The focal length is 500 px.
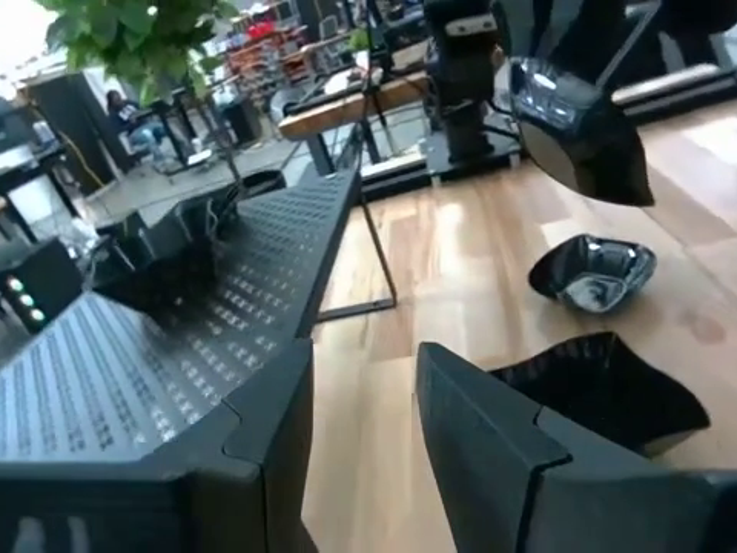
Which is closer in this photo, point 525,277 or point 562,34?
point 562,34

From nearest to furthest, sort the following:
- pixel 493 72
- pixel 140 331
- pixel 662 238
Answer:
pixel 140 331 < pixel 662 238 < pixel 493 72

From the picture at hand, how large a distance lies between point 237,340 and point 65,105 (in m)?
4.26

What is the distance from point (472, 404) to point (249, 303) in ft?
0.70

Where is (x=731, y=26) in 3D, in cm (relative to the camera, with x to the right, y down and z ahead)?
(20.8, -14.4, 30.3)

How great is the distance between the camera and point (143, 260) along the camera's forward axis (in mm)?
340

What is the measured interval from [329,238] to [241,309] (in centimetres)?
7.5

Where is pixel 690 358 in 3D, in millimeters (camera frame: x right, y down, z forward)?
(202, 52, 327)

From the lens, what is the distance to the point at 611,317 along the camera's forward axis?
380 millimetres

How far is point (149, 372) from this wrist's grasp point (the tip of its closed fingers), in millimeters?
189

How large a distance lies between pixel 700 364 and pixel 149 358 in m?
0.33

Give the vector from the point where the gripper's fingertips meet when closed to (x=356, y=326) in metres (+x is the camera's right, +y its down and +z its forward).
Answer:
(-0.013, 0.027, 0.362)

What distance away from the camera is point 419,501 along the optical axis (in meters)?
0.29

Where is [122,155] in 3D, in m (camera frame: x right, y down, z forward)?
(-2.029, -0.992, 3.934)

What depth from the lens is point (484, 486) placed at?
0.245ft

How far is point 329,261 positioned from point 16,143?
12.484 feet

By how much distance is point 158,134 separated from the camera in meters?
4.09

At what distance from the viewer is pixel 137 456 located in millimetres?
197

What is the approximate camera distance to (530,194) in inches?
23.80

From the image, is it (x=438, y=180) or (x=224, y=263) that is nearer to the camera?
(x=224, y=263)

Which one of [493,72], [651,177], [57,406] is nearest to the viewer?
[57,406]

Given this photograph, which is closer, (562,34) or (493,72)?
(562,34)

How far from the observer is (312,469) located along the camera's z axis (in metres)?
0.34

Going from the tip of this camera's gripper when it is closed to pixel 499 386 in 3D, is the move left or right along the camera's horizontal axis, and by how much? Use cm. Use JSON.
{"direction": "right", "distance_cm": 2.1}

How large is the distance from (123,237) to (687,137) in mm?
624

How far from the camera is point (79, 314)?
0.36 metres

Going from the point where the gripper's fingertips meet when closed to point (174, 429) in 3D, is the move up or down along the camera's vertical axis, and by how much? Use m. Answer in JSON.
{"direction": "down", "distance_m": 0.044}
